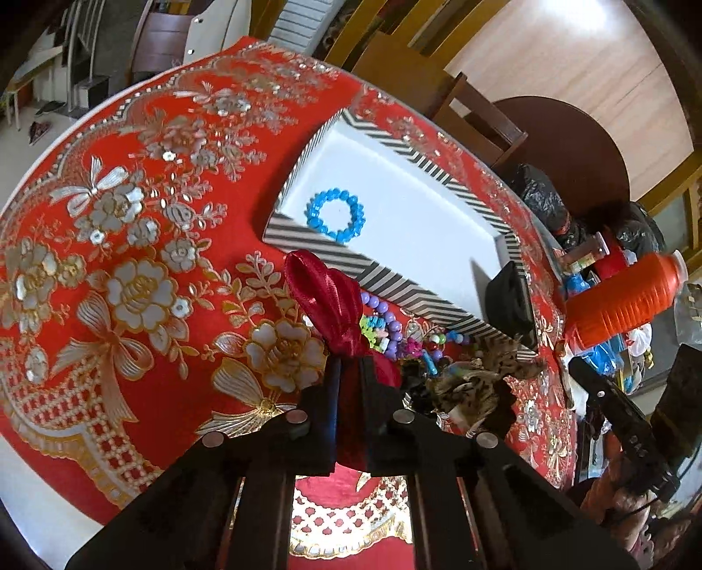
Q1. Checking: how far is the point at <294, 434> from my camera right now? Tell me briefly.
A1. It's 0.07 metres away.

Q2. Checking: how far is the point at <387, 203> from my camera right now? Tell me briefly.
A2. It's 0.29 metres away.

Q3. Checking: how far is the dark red satin bow @ <325, 303> from my camera right now? Tell me briefly.
A3. It's 0.12 metres away.

Q4. Checking: how far is the point at <408, 129> from my camera right now? Tell me briefly.
A4. It's 0.46 metres away.

Q5. Checking: how far is the point at <428, 165> from my camera right now? Tell me briefly.
A5. It's 0.34 metres away.

Q6. Checking: how far is the point at <215, 226> from my camera right now? Tell me briefly.
A6. It's 0.18 metres away.

Q7. Please tell me the depth of the point at <481, 82> as seen from the camera. Tell me briefly.
A7. Estimated at 0.81 metres.

